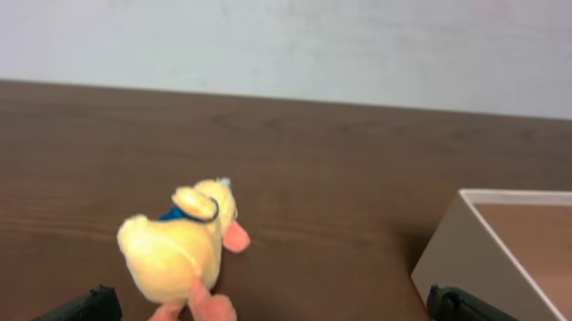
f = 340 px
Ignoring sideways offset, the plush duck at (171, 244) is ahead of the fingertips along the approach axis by 4.8 inches.
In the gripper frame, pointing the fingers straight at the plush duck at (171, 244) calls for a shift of 2.8 inches left and 2.6 inches down.
